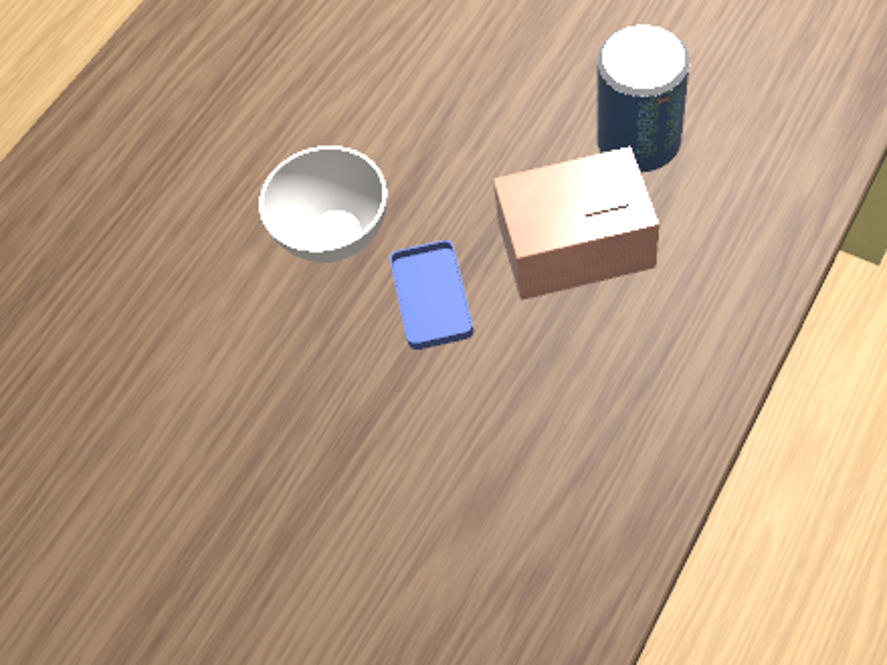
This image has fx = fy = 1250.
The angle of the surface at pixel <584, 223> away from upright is 84 degrees.
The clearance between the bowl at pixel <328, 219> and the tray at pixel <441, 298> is 20 mm.
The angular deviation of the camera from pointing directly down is 30 degrees.
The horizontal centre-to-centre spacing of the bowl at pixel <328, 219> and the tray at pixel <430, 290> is 108 mm.
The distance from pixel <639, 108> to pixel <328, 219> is 281 mm.
